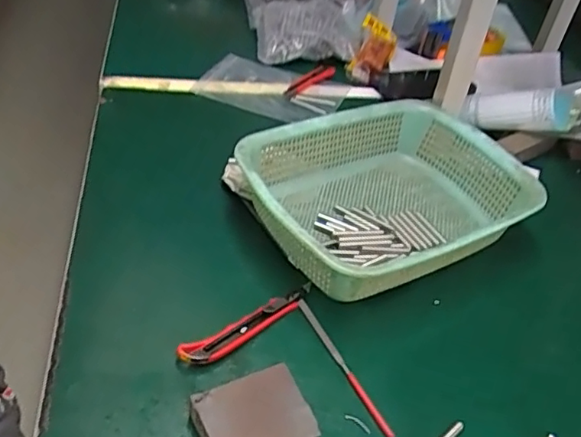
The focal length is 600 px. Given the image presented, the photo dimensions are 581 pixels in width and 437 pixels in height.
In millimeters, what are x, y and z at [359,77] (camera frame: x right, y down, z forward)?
(113, -230, 975)

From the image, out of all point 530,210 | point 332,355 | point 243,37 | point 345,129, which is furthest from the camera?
point 243,37

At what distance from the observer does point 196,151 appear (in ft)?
2.512

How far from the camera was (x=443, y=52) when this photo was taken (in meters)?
1.096

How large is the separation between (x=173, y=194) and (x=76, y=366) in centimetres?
26.7

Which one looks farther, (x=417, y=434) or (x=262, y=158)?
(x=262, y=158)

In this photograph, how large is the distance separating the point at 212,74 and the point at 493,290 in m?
0.528

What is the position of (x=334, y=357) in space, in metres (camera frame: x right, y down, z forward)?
(0.039, 0.123, 0.533)

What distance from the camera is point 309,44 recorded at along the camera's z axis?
3.250 feet

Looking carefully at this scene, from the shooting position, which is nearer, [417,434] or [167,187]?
[417,434]

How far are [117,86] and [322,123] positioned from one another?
0.330 meters

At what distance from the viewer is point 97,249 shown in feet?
1.975

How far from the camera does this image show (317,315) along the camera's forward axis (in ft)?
1.861

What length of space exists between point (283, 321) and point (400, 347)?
0.112 m

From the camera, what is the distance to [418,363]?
543 mm

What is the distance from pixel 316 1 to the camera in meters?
1.058

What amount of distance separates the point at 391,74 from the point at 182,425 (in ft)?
2.358

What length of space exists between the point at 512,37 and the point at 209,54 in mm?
592

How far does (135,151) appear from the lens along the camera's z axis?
751mm

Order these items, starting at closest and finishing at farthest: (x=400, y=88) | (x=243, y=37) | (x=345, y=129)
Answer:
(x=345, y=129) < (x=400, y=88) < (x=243, y=37)

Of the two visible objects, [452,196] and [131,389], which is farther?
[452,196]

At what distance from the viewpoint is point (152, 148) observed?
763mm

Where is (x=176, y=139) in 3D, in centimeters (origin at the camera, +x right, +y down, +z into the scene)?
(-15.0, -10.4, 78.3)
